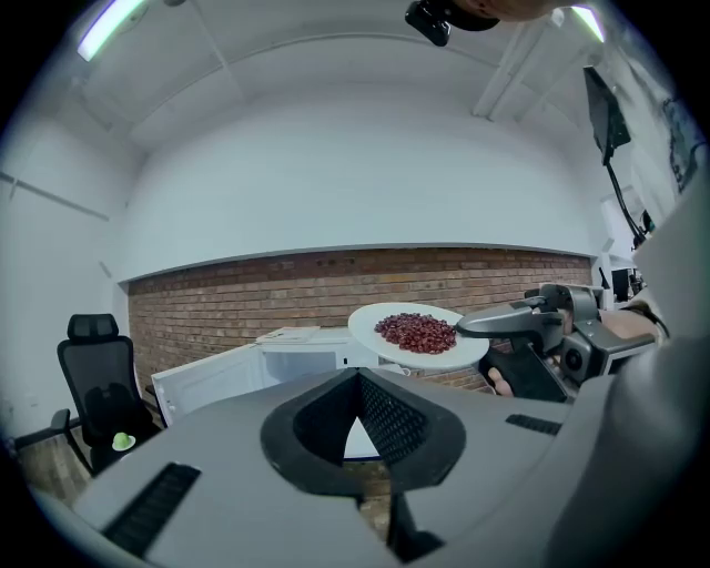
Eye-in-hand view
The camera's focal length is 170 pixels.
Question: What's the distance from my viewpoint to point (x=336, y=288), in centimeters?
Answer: Approximately 96.8 cm.

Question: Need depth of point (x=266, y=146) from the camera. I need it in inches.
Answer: 33.1 in from the camera.

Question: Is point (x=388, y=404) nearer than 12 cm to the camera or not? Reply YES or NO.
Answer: YES

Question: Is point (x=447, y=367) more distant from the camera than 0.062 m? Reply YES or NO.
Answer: YES

